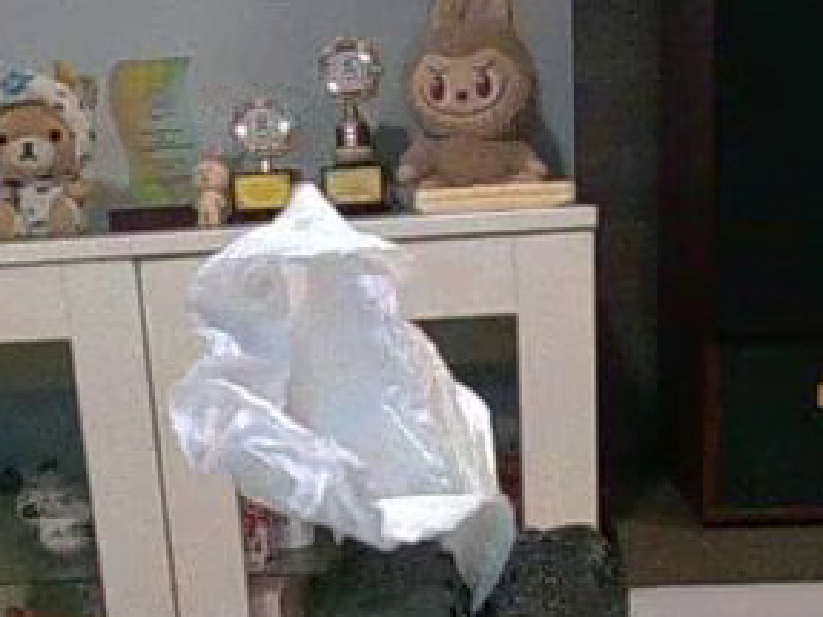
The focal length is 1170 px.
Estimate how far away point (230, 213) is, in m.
1.14
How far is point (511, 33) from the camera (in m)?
1.09
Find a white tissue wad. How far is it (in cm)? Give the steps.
Pixel: (334, 411)
Endpoints: (190, 290), (495, 467)
Size in pixels = √((495 − 190)² + (467 − 290)²) = 353 px
Actual size ≈ 3.1 cm
Depth = focal length × actual size ÷ size in pixels = 1170 × 3.1 ÷ 353 = 10.3 cm
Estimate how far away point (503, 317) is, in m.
0.92
